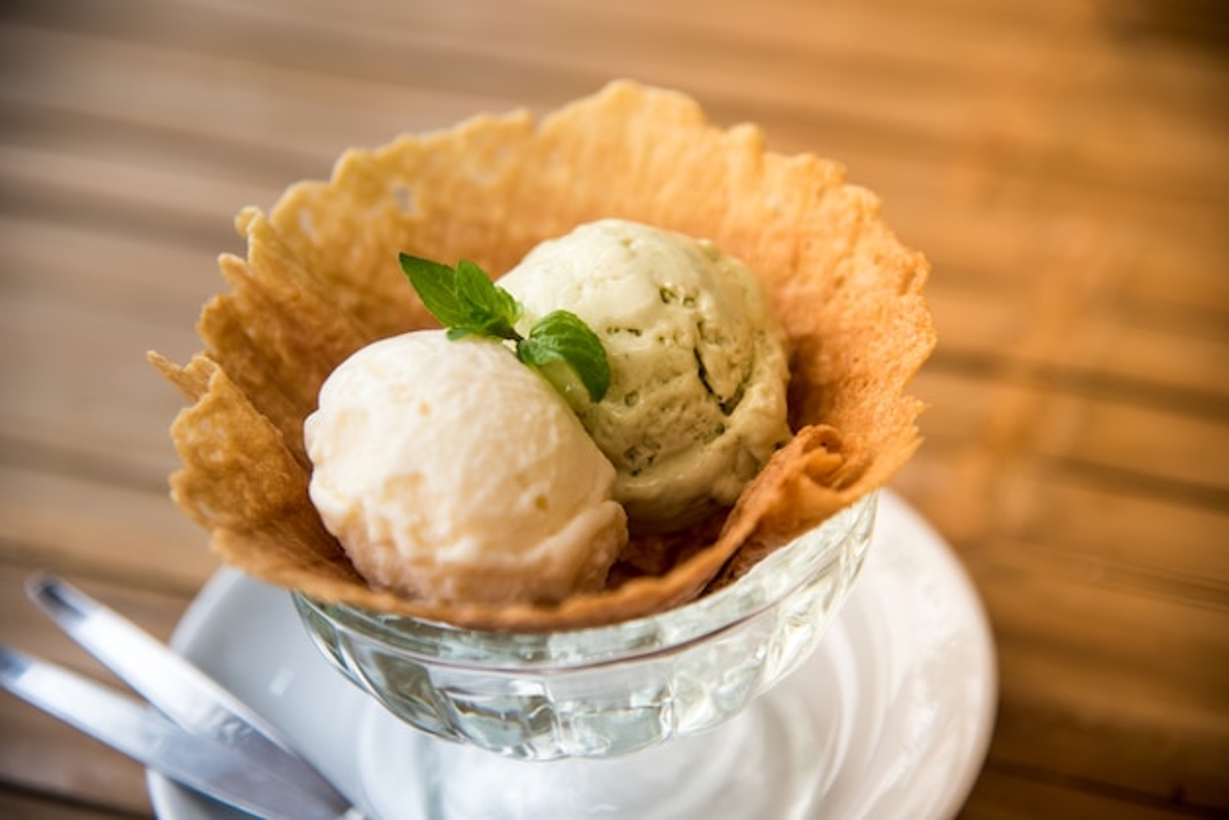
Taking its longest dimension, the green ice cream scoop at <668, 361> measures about 52 mm.
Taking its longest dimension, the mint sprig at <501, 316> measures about 39 mm.
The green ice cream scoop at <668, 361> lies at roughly 345 mm from the camera.
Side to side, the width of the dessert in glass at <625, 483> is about 124 mm.
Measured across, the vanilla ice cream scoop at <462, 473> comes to 53 mm.
